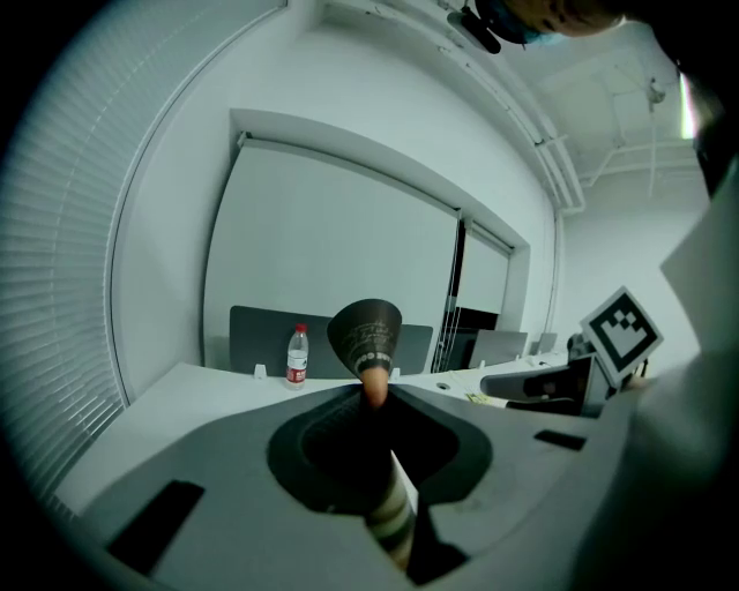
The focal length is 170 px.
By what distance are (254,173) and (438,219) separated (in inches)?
38.52

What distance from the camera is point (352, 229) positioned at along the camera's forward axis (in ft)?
2.52

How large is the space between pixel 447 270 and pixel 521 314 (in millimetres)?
898

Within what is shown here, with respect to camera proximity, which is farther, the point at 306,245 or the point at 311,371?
the point at 306,245

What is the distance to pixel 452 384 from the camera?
2.318 ft

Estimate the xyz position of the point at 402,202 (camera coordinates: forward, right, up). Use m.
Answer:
(0.850, 0.166, 0.489)

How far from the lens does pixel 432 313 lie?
98.5 cm

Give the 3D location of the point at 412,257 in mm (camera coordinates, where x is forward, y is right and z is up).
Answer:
(898, 221, 195)

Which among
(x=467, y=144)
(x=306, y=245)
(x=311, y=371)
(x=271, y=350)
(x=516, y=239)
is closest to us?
(x=271, y=350)

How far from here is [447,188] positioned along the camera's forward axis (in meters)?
0.84

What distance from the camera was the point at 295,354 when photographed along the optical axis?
0.50 metres

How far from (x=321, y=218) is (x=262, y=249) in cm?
28.4

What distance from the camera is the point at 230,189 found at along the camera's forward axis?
55.3 centimetres

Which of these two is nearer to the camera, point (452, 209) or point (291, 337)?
point (291, 337)

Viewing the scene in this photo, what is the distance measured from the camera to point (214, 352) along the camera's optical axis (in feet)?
1.94

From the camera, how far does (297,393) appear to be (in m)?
0.50

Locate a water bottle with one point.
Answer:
(297, 357)

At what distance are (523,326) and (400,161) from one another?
158.1cm
